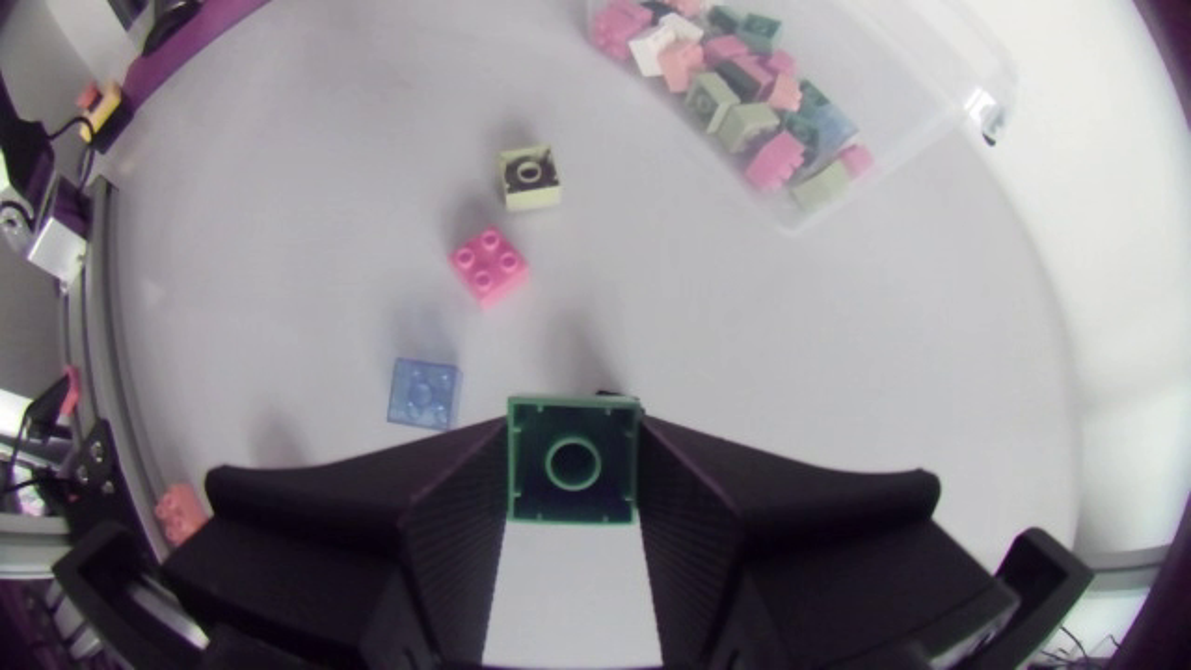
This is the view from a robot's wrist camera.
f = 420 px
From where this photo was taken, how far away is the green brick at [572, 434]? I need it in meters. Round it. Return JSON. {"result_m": 0.10}
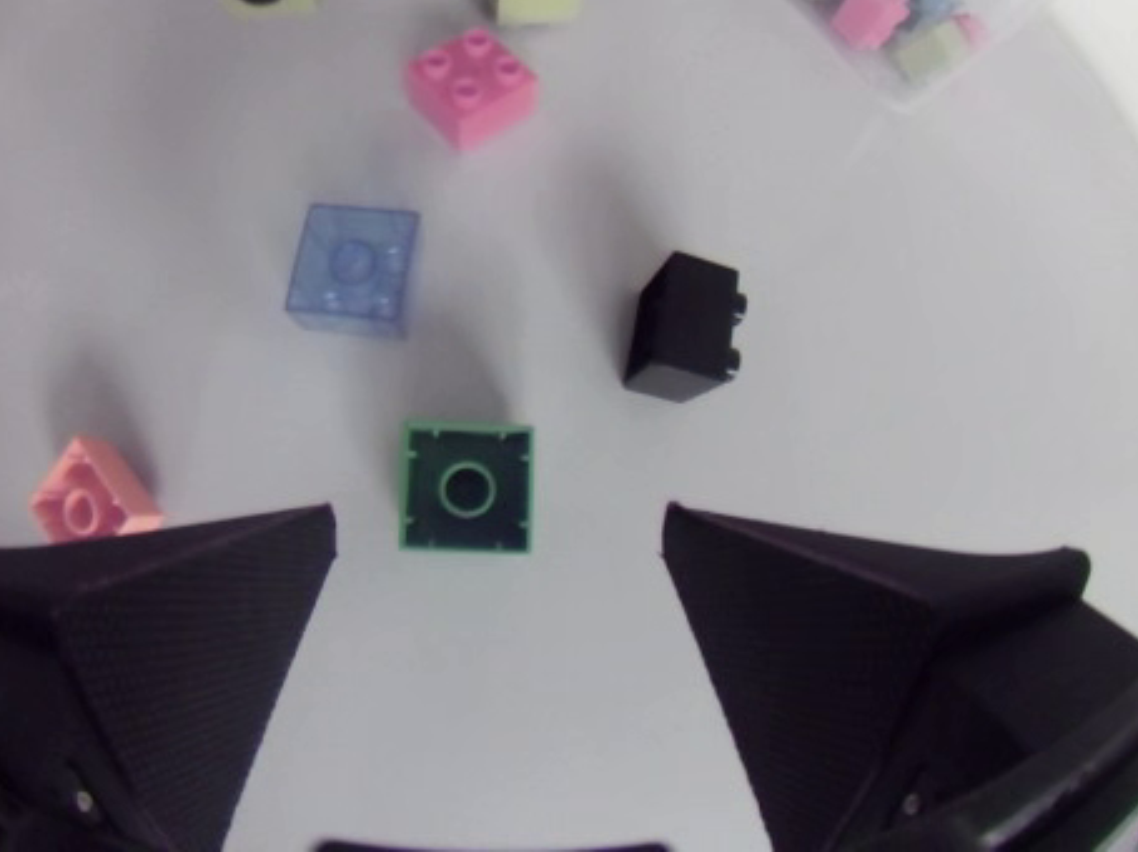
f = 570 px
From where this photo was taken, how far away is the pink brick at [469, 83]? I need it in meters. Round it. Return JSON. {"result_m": 0.16}
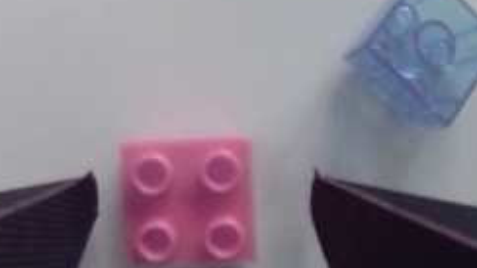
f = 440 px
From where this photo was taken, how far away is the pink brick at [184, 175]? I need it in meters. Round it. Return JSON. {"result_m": 0.10}
